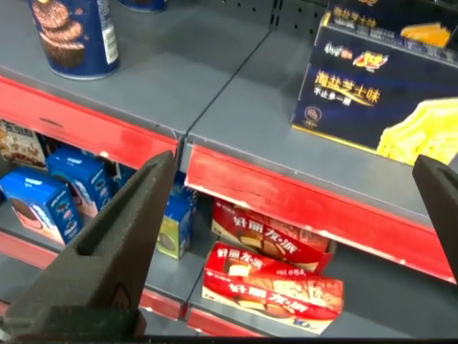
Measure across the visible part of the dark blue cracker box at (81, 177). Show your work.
Real span: about 7.3 cm
Endpoints: (69, 187), (101, 162)
Apparent span = sqrt((101 - 69)^2 + (187 - 162)^2) = 41 px
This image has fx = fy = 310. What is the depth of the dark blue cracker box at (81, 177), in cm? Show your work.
Distance = focal length * real span / apparent span = 310 * 7.3 / 41 = 55.2 cm
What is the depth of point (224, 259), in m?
0.55
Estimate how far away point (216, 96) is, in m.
0.35
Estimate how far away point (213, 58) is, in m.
0.40
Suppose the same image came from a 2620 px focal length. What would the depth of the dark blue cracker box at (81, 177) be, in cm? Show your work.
Distance = focal length * real span / apparent span = 2620 * 7.3 / 41 = 466.5 cm
